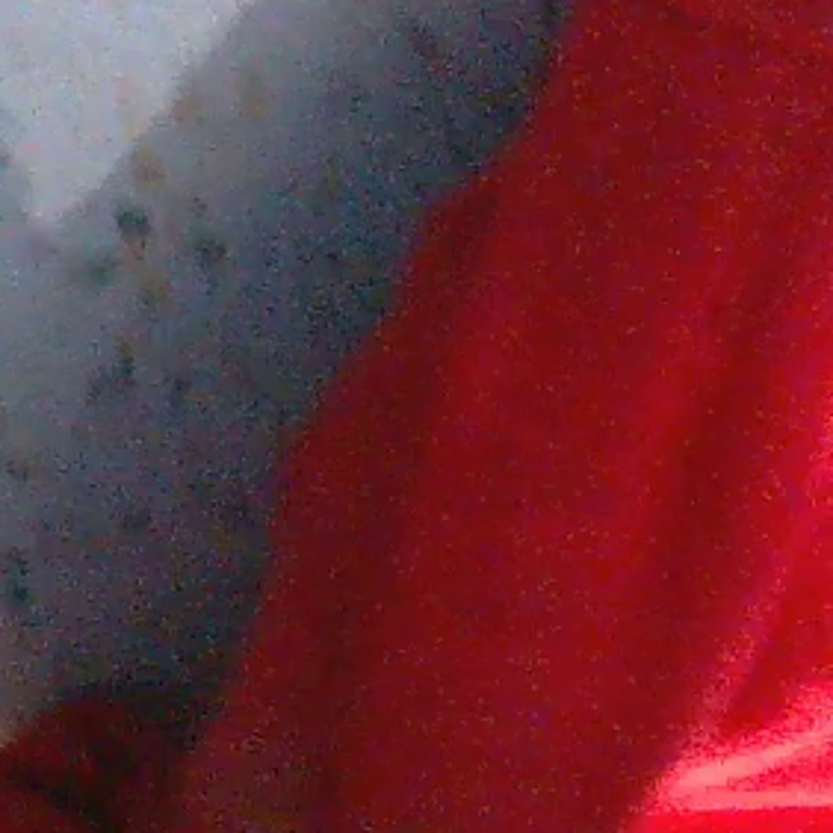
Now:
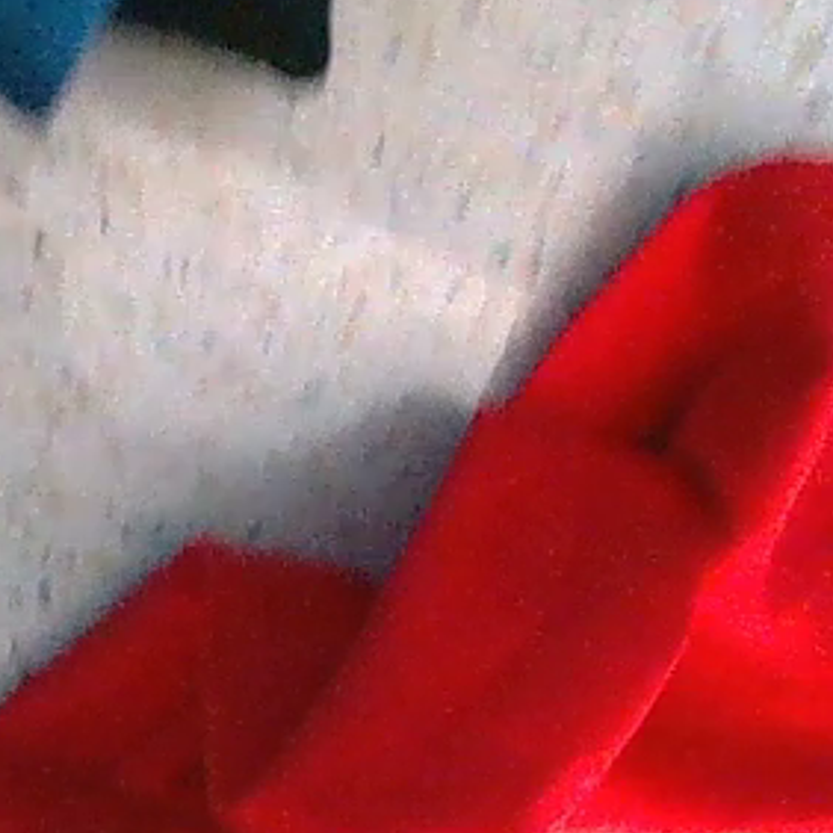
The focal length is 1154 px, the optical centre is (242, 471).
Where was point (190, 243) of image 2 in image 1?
out of view
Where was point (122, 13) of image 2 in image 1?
out of view
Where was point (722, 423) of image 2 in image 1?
out of view
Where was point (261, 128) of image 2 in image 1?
out of view
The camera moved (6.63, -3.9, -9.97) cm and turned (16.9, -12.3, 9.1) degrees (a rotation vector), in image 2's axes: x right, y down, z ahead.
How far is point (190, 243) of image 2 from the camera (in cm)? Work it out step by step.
In image 1: out of view, so can't triangulate
Depth by eye ≈ 17.1 cm
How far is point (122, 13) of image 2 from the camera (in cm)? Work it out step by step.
In image 1: out of view, so can't triangulate
Depth by eye ≈ 13.7 cm
